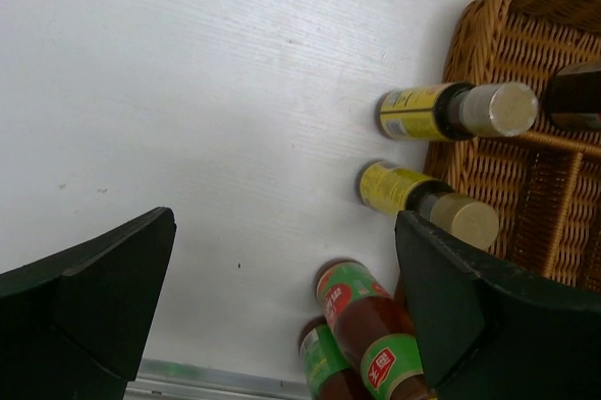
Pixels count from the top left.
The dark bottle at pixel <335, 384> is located 18.4 centimeters from the end effector's fingertips.
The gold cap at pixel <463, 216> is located 10.8 centimeters from the end effector's fingertips.
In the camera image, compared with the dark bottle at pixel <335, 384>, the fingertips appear higher.
